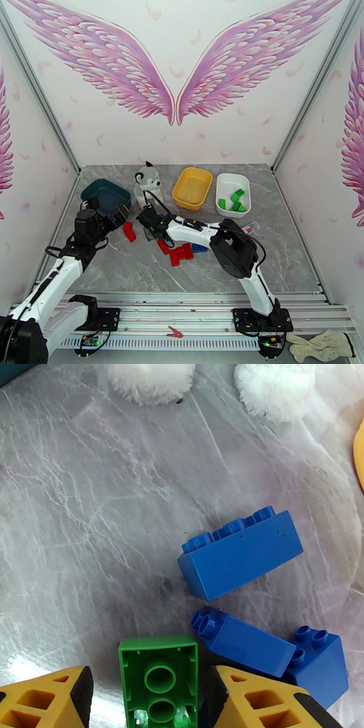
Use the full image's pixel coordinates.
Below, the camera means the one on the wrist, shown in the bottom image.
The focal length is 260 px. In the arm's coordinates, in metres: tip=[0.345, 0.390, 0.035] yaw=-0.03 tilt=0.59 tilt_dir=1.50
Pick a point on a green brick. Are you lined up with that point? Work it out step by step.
Green brick: at (160, 662)
Spot straight below the gripper: (152, 674)
Offset right in the image ≈ 0.003 m
Offset up in the image ≈ 0.005 m
Image right, in the arm's axes = (cos(yaw), sin(yaw)) = (cos(-0.03), sin(-0.03)) = (1.000, -0.030)
Image up, in the arm's axes = (-sin(yaw), cos(yaw)) = (0.030, 1.000)
Move = offset right · image right + offset up · image up = 0.003 · (1.000, -0.030) + 0.005 · (0.030, 1.000) = (0.003, 0.005) m
Target = tip + move = (0.345, 0.390) + (0.003, 0.005) = (0.348, 0.395) m
Length of the move = √(0.003² + 0.005²) = 0.006 m
Lined up (within 0.02 m)? 0.006 < 0.02, so yes
